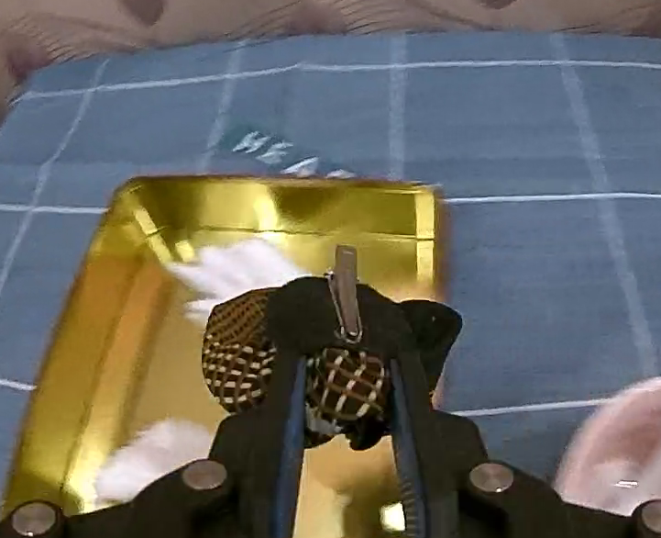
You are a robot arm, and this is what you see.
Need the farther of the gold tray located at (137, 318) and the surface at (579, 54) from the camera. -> surface at (579, 54)
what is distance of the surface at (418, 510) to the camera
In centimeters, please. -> 8
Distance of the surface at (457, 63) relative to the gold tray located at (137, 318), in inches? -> 11
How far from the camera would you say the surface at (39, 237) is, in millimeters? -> 339
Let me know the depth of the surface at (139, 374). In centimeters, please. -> 28
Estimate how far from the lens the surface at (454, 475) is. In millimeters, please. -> 84
